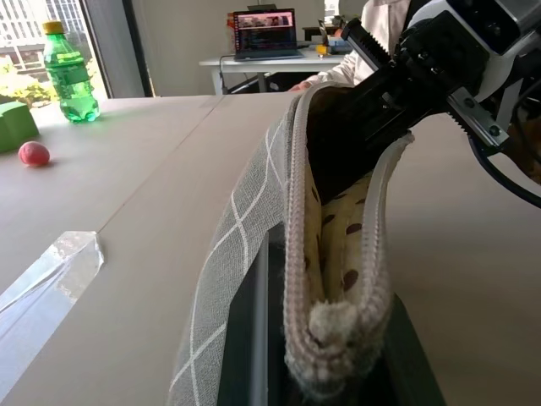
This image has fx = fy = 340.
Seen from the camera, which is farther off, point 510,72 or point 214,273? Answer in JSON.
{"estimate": "point 510,72"}
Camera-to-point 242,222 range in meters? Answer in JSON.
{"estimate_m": 0.114}
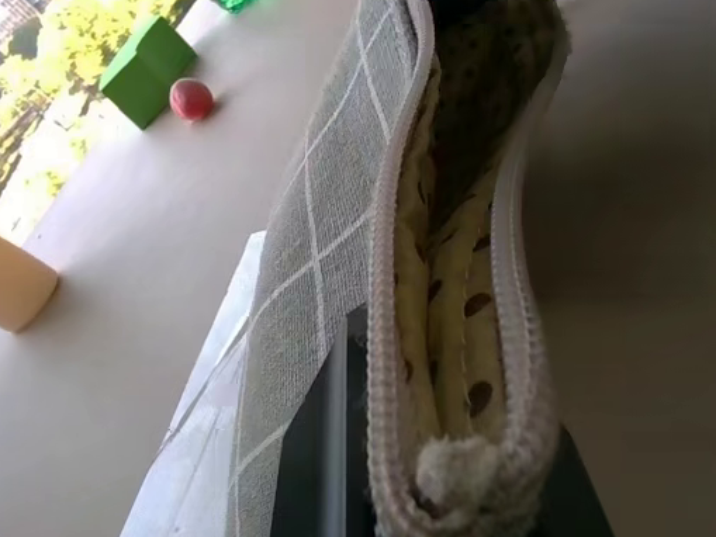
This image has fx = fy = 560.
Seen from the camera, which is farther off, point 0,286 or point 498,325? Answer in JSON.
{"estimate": "point 0,286"}
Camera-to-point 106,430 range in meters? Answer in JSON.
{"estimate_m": 0.248}
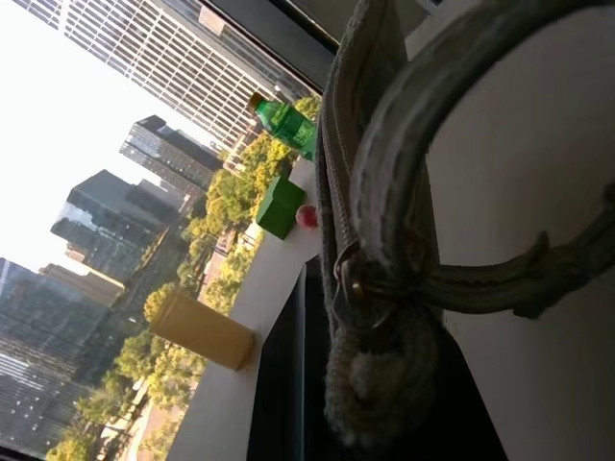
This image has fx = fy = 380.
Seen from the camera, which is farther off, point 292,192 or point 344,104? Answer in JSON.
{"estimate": "point 292,192"}
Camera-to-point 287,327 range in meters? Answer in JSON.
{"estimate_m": 0.070}
